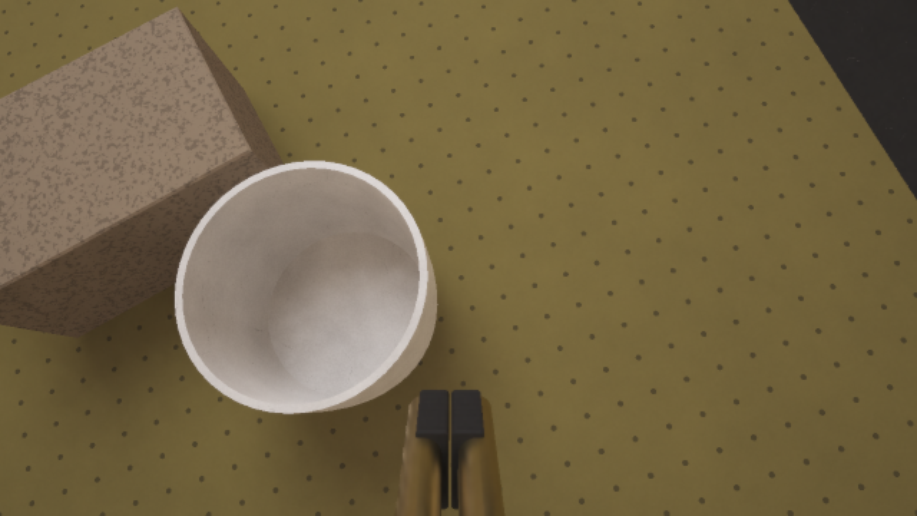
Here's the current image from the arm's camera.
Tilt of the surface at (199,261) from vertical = 0°
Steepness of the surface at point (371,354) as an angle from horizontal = 0°
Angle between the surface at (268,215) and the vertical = 3°
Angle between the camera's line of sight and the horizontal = 74°
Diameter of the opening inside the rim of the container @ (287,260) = 76 mm
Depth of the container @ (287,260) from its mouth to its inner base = 57 mm
